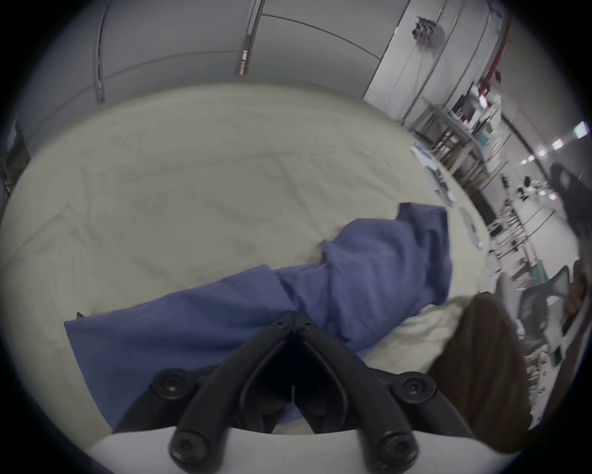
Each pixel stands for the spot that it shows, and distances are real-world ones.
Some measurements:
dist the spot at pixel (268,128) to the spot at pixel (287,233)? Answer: approx 21.5 cm
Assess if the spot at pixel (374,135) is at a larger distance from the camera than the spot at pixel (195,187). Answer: Yep.
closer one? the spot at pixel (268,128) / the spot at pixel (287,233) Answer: It looks like the spot at pixel (287,233) is nearer.
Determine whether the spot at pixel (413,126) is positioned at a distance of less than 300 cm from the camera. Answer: Yep.
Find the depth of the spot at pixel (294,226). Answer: Around 18.8 cm.
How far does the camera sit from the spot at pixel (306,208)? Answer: It's about 20.6 cm away.
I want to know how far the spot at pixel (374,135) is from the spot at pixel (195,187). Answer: Around 50.1 cm.
